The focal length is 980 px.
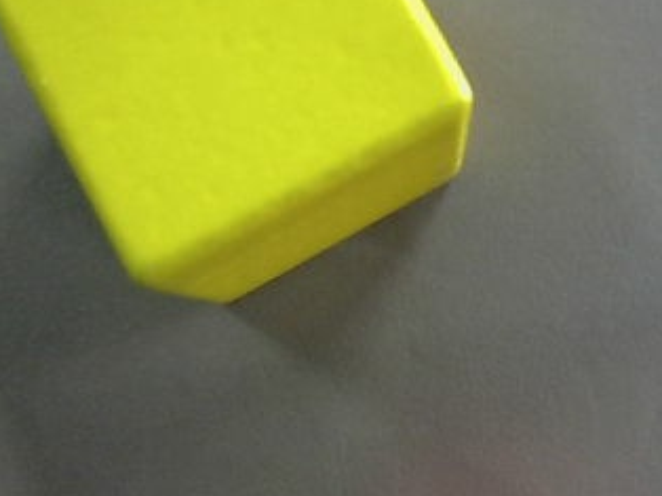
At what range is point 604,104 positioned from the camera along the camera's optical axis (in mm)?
172

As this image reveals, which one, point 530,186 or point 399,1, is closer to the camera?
point 399,1

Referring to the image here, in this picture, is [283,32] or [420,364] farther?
[420,364]

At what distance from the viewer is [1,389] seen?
0.176 m

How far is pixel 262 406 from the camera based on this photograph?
17.2cm

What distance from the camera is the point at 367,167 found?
0.128 metres

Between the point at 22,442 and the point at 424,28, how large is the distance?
4.00 inches

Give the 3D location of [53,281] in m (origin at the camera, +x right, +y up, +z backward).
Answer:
(-0.048, -0.006, -0.177)

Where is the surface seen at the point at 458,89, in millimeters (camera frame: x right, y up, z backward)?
(17, 21, -126)

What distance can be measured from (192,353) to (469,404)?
0.161ft

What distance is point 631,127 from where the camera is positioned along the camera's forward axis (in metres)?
0.171

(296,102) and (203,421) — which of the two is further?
(203,421)

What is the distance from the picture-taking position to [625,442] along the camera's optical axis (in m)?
0.166

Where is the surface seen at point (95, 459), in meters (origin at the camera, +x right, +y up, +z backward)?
(-0.040, -0.036, -0.174)

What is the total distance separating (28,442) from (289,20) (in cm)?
9.1

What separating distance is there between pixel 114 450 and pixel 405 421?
5.1 centimetres

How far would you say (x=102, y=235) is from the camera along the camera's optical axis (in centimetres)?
17.7

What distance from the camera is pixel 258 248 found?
0.139 m

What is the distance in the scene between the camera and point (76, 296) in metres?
0.177

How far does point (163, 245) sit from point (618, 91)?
0.090 metres

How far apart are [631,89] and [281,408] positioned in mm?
84
